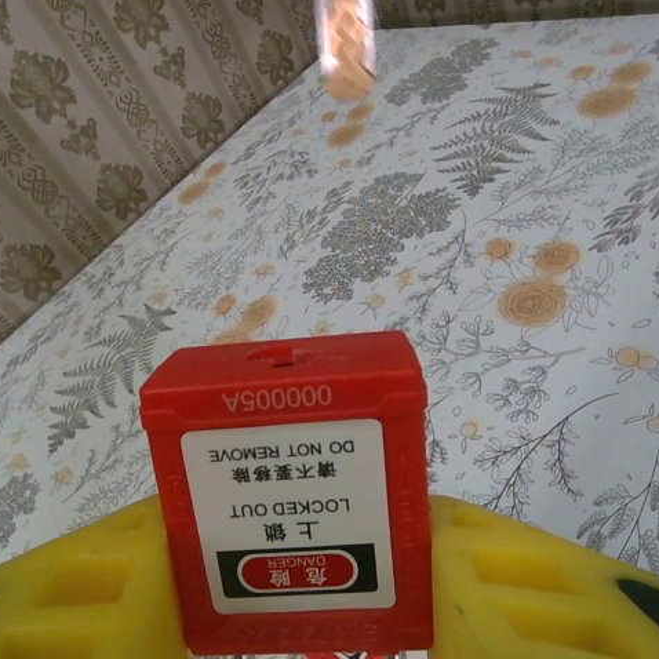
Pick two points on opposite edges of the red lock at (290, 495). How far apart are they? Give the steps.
Actual size ≈ 3.7 cm
Endpoints: (161, 499), (426, 491)
Size in pixels = √((426 − 161)² + (499 − 491)²) = 265 px
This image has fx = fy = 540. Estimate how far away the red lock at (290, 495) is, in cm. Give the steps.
Depth = focal length × actual size ÷ size in pixels = 540 × 3.7 ÷ 265 = 7.5 cm
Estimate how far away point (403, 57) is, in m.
0.625
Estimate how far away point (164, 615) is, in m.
0.067
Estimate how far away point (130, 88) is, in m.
0.611
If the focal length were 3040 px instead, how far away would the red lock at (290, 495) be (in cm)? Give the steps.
Depth = focal length × actual size ÷ size in pixels = 3040 × 3.7 ÷ 265 = 42.4 cm
